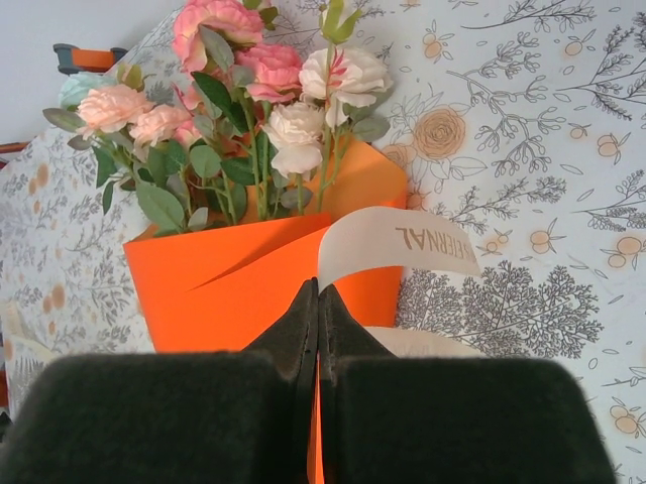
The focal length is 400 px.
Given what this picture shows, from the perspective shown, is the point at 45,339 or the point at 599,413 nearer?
the point at 599,413

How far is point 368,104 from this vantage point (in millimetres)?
293

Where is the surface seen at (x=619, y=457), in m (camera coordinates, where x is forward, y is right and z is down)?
(0.237, 0.177, 0.131)

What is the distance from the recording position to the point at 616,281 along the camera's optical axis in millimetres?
239

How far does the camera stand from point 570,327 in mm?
251

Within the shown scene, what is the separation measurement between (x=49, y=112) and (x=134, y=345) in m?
0.289

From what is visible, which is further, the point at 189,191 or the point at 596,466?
the point at 189,191

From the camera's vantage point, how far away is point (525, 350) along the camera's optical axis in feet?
0.870

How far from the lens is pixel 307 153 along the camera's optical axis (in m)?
0.321

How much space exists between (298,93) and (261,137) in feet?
0.182

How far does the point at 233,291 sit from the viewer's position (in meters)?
0.356

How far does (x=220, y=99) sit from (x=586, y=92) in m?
0.267

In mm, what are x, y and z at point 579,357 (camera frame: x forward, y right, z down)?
(249, 161, 74)

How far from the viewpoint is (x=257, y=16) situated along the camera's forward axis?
0.313m

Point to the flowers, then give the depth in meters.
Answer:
(262,101), 0.332 meters

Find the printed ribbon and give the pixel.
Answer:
(399, 242)

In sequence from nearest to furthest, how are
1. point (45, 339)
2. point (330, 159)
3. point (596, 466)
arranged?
point (596, 466) → point (330, 159) → point (45, 339)

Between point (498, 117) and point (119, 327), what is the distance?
0.505 meters

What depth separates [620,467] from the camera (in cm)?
23.7
